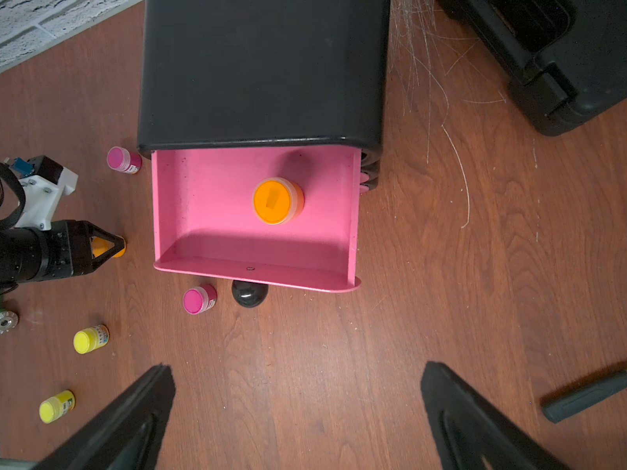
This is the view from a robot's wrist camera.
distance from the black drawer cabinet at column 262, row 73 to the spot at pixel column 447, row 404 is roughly 19.0 centimetres
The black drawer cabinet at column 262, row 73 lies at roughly 17.3 centimetres from the camera.
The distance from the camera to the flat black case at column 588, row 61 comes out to 23.3 centimetres.
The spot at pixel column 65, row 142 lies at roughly 44.1 centimetres from the camera.
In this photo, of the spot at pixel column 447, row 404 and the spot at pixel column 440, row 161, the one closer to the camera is the spot at pixel column 447, row 404.
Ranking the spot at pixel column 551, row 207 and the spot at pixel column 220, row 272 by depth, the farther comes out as the spot at pixel column 551, row 207.
